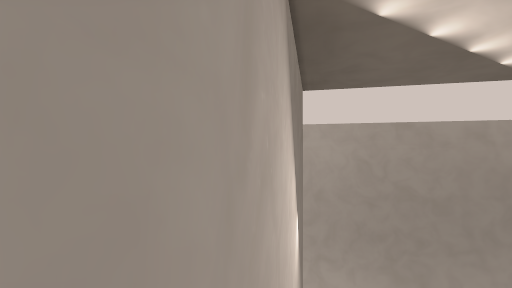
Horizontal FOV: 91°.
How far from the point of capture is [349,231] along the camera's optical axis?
14.884ft

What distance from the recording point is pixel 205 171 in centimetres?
28.2

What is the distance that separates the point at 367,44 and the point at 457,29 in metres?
0.47

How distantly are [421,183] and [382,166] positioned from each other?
675mm

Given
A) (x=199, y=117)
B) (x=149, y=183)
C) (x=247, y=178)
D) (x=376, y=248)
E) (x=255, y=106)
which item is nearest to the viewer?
(x=149, y=183)

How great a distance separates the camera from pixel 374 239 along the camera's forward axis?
14.546 ft

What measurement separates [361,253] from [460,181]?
6.740 ft

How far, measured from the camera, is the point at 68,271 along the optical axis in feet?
0.41

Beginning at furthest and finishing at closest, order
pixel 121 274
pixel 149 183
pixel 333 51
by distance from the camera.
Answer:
pixel 333 51 > pixel 149 183 > pixel 121 274

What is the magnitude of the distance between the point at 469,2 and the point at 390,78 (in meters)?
1.08

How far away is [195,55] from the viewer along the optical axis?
0.26 m

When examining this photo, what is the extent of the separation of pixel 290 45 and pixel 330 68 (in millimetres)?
863

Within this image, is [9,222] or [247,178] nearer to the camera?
[9,222]

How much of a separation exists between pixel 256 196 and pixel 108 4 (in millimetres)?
434

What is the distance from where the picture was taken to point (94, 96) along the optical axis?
14.0cm

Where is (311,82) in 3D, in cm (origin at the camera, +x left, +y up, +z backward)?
(-53.1, 58.8, -239.9)

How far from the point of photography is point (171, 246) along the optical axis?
21.4cm

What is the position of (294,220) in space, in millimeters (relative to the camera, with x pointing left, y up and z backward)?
(-231, -459, -1506)

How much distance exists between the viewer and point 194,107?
25.7cm

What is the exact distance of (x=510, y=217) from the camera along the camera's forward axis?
4.01 m

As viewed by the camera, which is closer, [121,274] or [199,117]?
[121,274]

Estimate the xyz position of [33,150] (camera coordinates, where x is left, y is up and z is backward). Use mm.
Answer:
(97, -3, -110)

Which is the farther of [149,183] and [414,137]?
[414,137]
